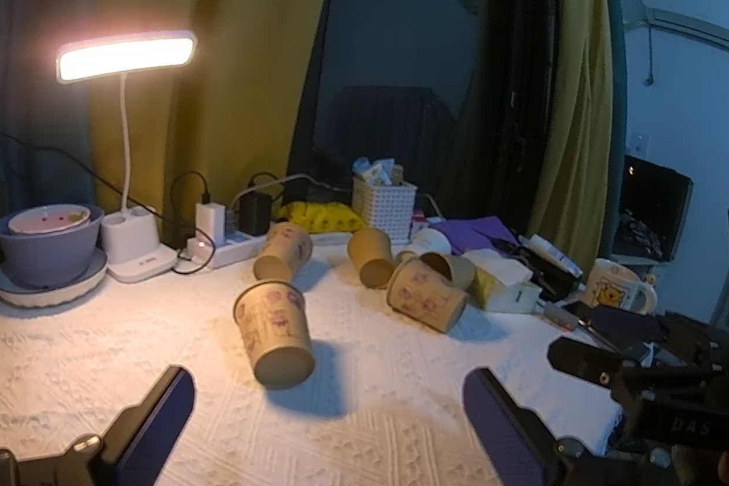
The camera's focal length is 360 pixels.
Query: Suppose a calibration error shifted a marker from the desk lamp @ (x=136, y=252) to the tan paper cup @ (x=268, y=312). In which direction is the shift, right or left?
Result: Right.
Query: If the desk lamp and the tan paper cup swapped places, would the desk lamp look bigger to the camera afterward?
Result: Yes.
Query: Which of the desk lamp or the tan paper cup would a right-to-left scan of the image pass over second?
Result: The desk lamp.
Query: Which of the tan paper cup or the desk lamp could a straight wire from the camera reach only using the longer length?
Result: The desk lamp.
